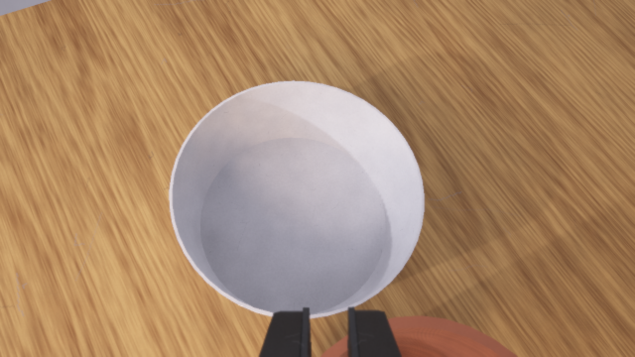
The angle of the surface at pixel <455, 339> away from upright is 9 deg.
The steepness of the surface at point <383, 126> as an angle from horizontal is 87 deg.
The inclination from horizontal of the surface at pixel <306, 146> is 0 deg.
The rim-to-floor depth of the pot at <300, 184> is 4.4 cm.
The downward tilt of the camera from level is 66 deg.
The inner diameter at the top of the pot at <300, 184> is 10.1 cm.
